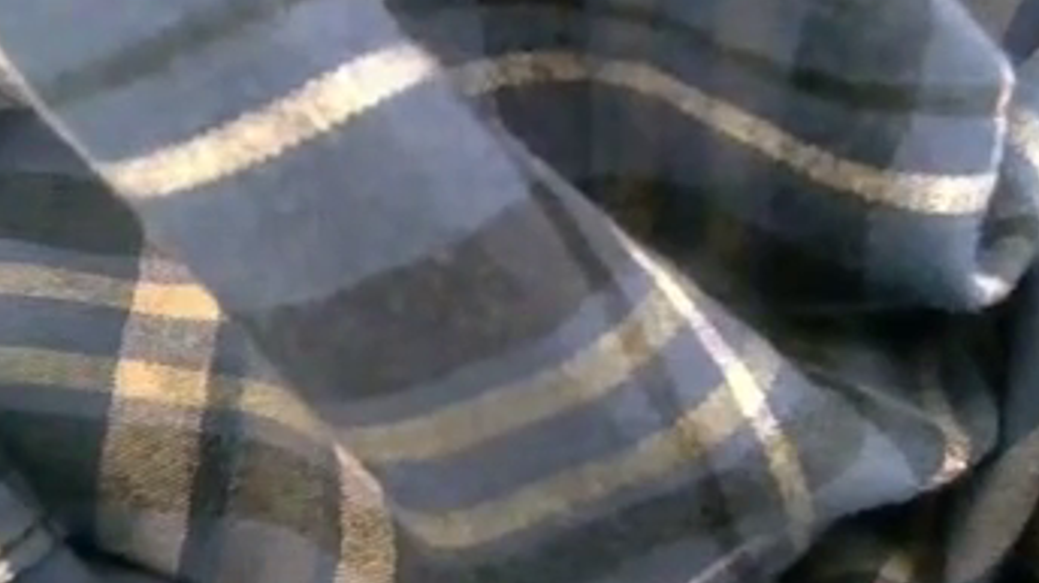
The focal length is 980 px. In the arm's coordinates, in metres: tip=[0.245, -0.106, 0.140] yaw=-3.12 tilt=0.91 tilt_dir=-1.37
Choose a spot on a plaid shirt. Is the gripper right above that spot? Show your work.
Plaid shirt: pixel (430, 215)
Where the gripper would land: (606, 505)
Offset right in the picture ≈ -0.001 m
Offset up in the picture ≈ -0.005 m (measured in the arm's xy plane; from this camera angle, the point appears above the landing spot)
Picture right, in the arm's axes = (cos(yaw), sin(yaw)) = (cos(-3.12), sin(-3.12)) = (-1.000, -0.022)
Picture up, in the arm's axes = (-sin(yaw), cos(yaw)) = (0.022, -1.000)
Move = offset right * picture right + offset up * picture up = -0.001 * (-1.000, -0.022) + (-0.005) * (0.022, -1.000) = (0.001, 0.005) m
New position = tip + move = (0.245, -0.106) + (0.001, 0.005) = (0.246, -0.101) m
Distance to move = sqrt(0.001^2 + 0.005^2) = 0.005 m
Lined up (within 0.02 m)? 0.005 < 0.02, so yes
